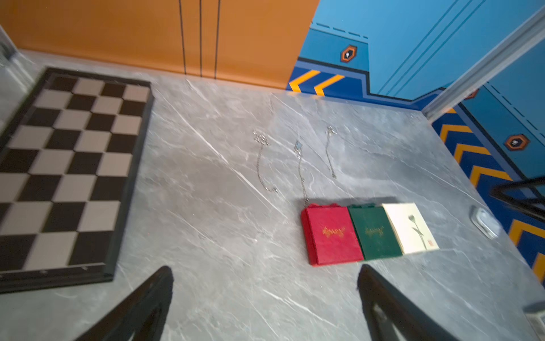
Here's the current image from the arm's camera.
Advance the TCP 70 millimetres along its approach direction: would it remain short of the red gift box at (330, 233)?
yes
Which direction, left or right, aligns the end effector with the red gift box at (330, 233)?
Looks like right.
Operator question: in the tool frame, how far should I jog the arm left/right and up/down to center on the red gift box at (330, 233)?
Go 106 millimetres to the right and 148 millimetres down.
